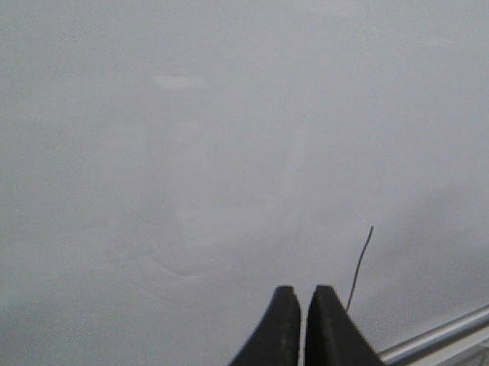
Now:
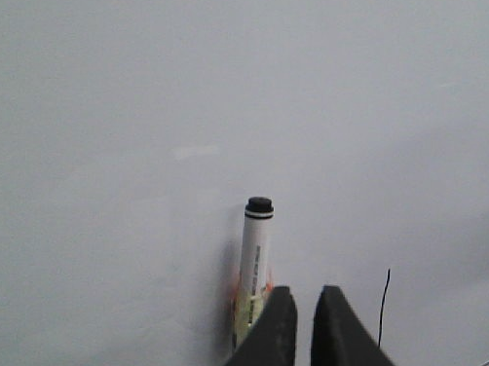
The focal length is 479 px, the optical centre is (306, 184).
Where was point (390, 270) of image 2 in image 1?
[372, 227]
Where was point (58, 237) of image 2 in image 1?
[32, 158]
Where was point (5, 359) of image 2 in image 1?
out of view
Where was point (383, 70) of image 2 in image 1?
[399, 17]
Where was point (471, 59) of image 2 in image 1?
out of view
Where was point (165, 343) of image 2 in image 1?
[138, 278]
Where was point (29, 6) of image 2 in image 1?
out of view
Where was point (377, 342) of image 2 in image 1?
[348, 294]
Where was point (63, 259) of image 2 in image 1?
[36, 181]
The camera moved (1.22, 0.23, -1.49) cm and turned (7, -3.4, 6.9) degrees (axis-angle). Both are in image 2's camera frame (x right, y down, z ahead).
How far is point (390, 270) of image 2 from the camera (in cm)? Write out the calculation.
Same point in image 1: (372, 227)
Lens distortion: small
Corrected for the turn = (372, 227) rotated by (-7, 3.4, -6.9) degrees = (411, 277)
Parallax in x = 411 - 390 = 21 px
Pixels from centre = 411 - 306 = 105 px
Depth = (focal length * move right - pixels from centre * move ahead) / parallax = (479 * 1.22 - 105 * (-1.49)) / 21 = (584.38 - (-156.45)) / 21 = 740.83 / 21 = 35.3 cm
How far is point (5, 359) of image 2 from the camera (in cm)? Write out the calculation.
Same point in image 1: out of view, so can't triangulate
Depth: about 21.8 cm
